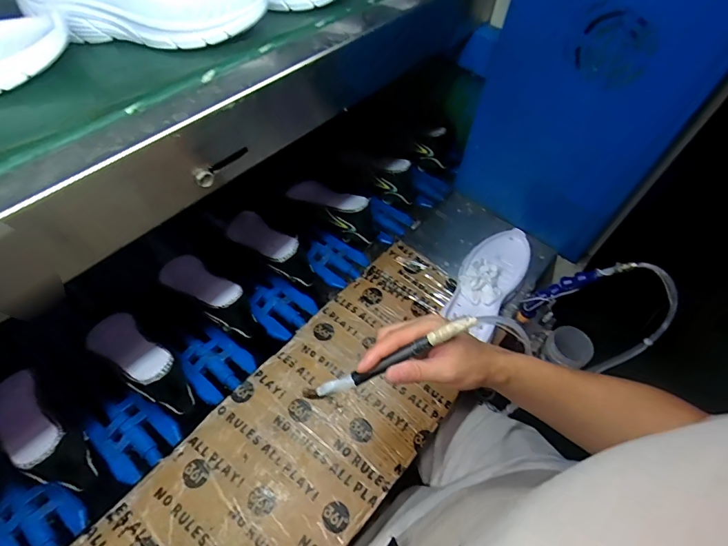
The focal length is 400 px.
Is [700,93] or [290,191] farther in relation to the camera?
[290,191]

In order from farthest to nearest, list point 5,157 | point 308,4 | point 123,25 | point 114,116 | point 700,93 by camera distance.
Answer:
point 700,93 > point 308,4 > point 123,25 > point 114,116 > point 5,157

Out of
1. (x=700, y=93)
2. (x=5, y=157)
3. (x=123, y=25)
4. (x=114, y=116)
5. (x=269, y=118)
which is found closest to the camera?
(x=5, y=157)

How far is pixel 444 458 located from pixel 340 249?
1.332ft

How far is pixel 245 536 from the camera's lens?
0.478 metres

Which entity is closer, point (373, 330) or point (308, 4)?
point (308, 4)

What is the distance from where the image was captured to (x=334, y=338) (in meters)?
0.635

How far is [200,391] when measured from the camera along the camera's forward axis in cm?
60.9

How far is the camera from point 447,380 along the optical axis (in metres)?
0.389

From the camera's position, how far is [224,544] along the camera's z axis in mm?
472

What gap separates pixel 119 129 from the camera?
31.3 cm

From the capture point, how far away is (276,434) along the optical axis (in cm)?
54.4

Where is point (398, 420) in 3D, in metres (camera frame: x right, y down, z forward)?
(0.048, 0.208, 0.569)

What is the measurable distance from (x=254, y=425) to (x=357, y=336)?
0.196m

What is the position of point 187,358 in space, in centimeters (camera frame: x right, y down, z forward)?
(-28.0, 13.5, 64.1)

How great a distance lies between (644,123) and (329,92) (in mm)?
550

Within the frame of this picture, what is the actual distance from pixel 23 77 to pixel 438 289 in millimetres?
583

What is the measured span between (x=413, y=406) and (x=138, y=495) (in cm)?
36.8

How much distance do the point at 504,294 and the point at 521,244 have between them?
0.370 feet

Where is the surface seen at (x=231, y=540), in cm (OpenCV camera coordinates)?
(-15.5, 31.4, 47.5)

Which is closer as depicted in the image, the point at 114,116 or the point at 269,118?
the point at 114,116

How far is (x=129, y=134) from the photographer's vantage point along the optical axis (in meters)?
0.313

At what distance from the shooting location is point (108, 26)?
38.0cm
